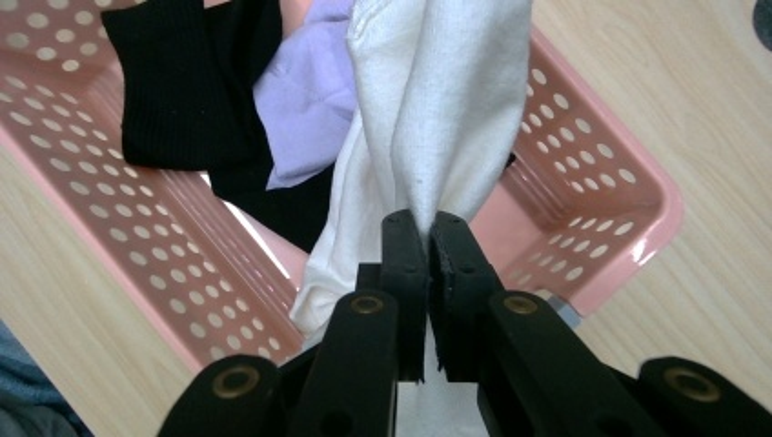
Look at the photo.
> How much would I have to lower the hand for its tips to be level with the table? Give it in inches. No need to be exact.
5 inches.
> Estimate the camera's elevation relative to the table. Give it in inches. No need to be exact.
10 inches.
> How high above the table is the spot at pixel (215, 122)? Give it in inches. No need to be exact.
1 inch.
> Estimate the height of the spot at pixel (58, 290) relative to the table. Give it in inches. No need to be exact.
0 inches.
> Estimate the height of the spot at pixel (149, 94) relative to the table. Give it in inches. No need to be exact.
1 inch.
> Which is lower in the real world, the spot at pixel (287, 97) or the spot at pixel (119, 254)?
The spot at pixel (287, 97).
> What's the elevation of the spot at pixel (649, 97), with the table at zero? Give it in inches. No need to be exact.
0 inches.
